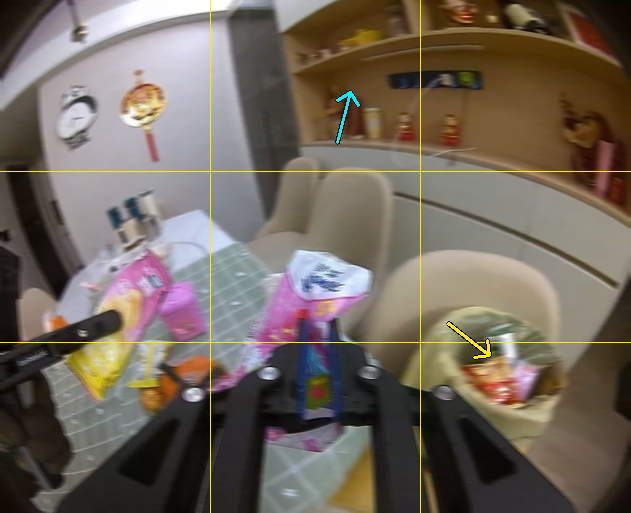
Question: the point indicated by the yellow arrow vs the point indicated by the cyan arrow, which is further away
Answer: I think the point indicated by the cyan arrow.

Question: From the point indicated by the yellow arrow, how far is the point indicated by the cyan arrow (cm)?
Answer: It comes to 145.6cm.

